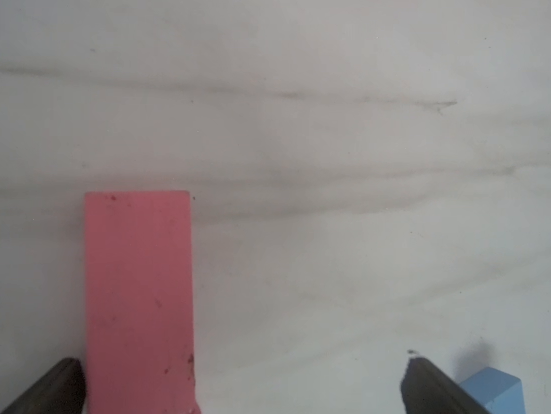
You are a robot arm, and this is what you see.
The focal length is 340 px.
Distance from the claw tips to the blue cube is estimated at 13.6 centimeters.
